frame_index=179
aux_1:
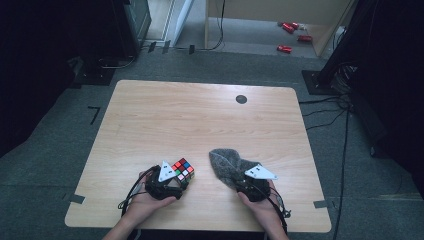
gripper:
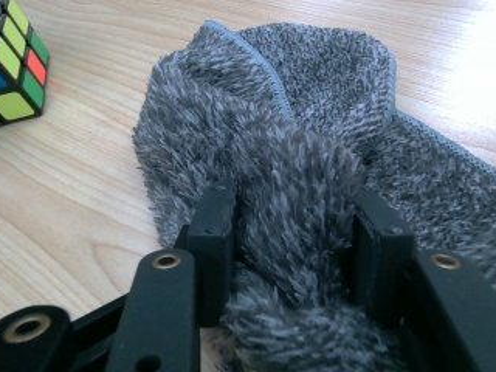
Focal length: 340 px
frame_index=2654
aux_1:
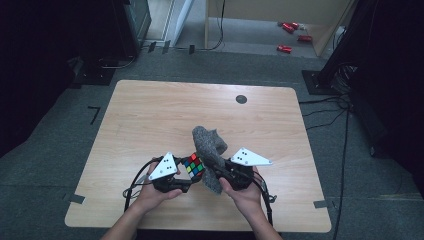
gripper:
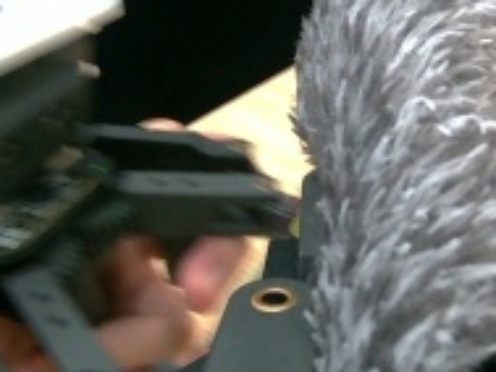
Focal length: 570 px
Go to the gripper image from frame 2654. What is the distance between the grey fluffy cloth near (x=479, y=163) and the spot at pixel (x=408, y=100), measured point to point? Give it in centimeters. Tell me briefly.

Somewhere around 1.2 centimetres.

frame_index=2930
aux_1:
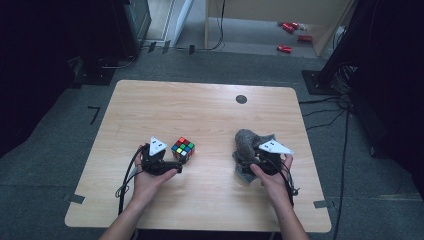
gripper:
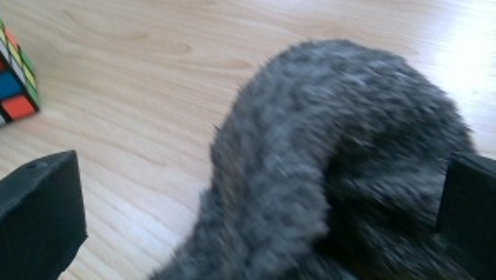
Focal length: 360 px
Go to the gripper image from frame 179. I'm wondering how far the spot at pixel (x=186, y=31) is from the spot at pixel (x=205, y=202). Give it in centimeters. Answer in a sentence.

I get 15.7 centimetres.

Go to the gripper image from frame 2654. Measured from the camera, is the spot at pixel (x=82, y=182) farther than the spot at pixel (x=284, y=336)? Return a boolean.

True

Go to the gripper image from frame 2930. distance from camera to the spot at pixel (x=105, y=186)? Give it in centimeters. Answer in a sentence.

It's 19.2 centimetres away.

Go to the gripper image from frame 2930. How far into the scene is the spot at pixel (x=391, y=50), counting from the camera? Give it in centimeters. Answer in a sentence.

Its depth is about 25.1 centimetres.

